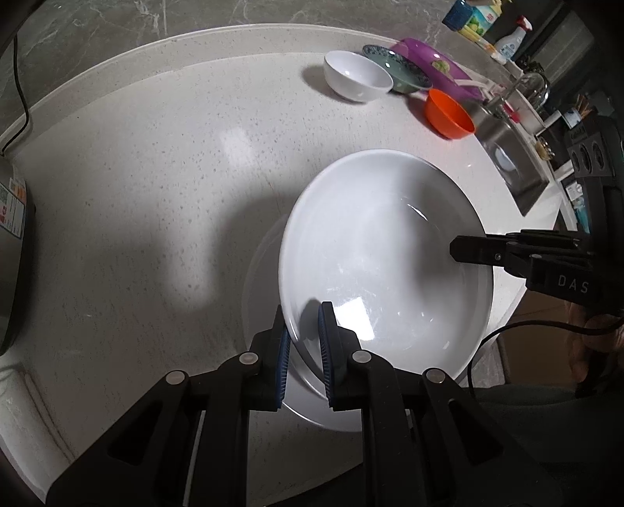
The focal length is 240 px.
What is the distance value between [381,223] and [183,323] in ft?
0.643

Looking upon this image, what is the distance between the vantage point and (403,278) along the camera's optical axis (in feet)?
0.528

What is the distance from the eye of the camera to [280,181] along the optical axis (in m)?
0.280

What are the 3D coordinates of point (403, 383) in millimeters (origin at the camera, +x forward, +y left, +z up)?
(66, -31, -42)

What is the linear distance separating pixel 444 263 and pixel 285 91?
0.369 metres

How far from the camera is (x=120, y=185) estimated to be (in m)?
0.223

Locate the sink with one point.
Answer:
(511, 164)

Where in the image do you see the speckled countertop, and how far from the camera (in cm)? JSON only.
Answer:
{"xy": [137, 195], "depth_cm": 22.6}

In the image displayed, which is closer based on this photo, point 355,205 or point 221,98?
point 355,205

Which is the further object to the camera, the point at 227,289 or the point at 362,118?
the point at 362,118

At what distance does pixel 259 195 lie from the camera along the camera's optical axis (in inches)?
10.52

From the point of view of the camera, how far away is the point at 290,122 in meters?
0.322

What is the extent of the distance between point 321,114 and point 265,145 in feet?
0.410

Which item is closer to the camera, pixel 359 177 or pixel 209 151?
pixel 359 177

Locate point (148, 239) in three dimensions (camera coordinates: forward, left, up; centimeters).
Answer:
(21.8, 17.2, 1.6)

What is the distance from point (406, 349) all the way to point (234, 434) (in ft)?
0.447

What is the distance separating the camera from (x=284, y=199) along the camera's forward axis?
0.273 metres

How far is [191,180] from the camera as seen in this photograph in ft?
0.821

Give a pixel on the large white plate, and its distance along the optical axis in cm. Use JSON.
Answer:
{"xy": [386, 265], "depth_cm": 16.0}

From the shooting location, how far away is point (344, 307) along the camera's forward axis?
14.6 centimetres
